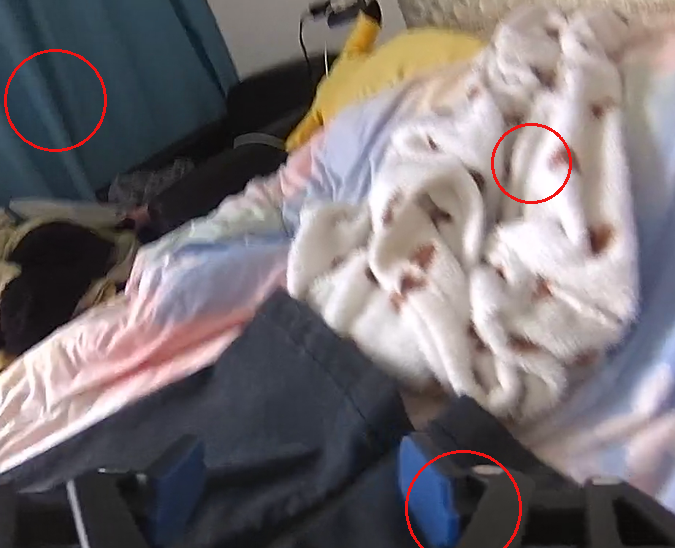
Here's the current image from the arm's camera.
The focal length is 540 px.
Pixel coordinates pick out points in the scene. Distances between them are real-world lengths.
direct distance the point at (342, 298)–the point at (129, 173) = 148.3 cm
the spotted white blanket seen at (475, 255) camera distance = 36.0 cm
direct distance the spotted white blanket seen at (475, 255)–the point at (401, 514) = 17.9 cm
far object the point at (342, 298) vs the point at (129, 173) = the point at (129, 173)
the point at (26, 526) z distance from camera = 6.9 cm
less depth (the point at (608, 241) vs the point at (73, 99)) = the point at (608, 241)
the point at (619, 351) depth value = 29.0 cm
